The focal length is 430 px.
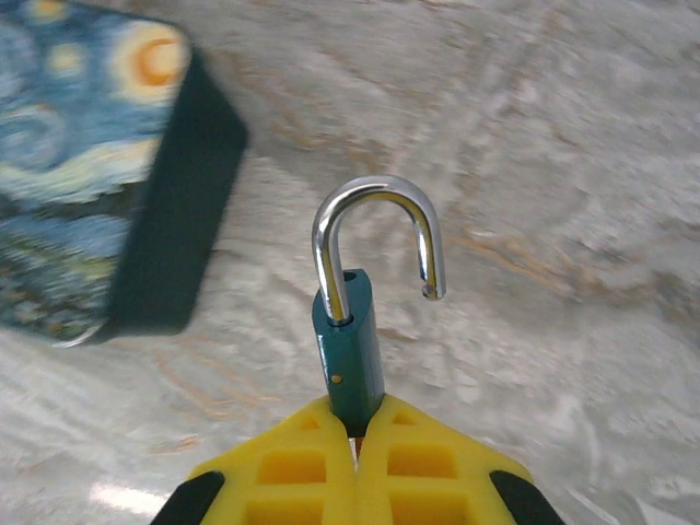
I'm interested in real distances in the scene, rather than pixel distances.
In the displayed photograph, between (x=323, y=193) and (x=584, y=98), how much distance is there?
0.144m

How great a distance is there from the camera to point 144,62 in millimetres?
162

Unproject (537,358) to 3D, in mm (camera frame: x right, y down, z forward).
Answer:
(89, 46, 203)

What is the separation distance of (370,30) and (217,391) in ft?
0.691

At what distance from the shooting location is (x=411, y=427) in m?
0.078

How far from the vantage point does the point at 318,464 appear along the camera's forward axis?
0.071 m

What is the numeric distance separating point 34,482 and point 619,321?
30.3 cm

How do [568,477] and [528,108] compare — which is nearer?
[568,477]

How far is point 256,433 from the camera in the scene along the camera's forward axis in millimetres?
210

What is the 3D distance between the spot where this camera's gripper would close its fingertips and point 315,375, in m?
0.122

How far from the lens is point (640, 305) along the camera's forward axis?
202mm

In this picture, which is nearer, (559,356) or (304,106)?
(559,356)

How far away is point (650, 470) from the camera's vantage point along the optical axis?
19.0 centimetres

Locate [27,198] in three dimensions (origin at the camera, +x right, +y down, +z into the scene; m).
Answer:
(-0.121, -0.024, 0.158)

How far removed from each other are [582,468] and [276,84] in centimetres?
24.7

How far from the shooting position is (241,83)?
239mm

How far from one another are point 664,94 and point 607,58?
0.110 ft

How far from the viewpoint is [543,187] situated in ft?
0.705

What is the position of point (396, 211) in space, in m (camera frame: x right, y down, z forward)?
(0.023, -0.026, 0.221)

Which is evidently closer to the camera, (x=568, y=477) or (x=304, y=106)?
(x=568, y=477)

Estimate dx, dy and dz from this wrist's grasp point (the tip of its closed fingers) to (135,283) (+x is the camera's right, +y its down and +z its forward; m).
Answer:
(-0.085, -0.027, 0.072)

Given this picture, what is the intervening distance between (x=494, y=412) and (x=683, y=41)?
0.697ft

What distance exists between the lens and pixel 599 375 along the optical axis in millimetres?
199

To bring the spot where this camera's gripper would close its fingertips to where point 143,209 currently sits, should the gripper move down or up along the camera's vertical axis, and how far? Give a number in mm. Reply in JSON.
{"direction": "up", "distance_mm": 55}

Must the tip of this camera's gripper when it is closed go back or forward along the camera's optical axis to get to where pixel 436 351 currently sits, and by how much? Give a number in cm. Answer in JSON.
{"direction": "forward", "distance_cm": 11.5}
